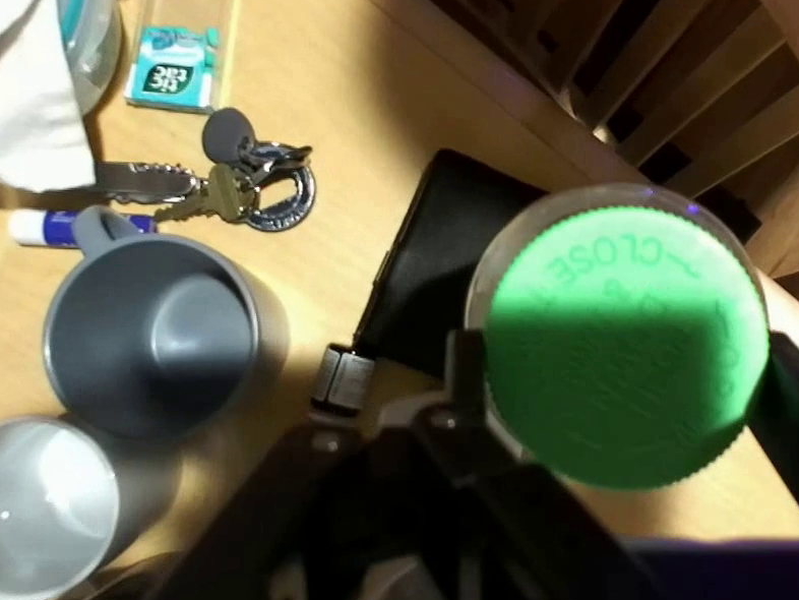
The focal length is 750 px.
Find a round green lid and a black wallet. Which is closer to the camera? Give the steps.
Round green lid: at (627, 333), depth ≈ 15.6 cm
Black wallet: at (469, 198), depth ≈ 37.9 cm
Compare the depths: 15.6 < 37.9
Closer to the camera: round green lid
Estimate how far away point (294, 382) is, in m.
0.395
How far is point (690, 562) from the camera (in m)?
0.093
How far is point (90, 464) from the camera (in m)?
0.334
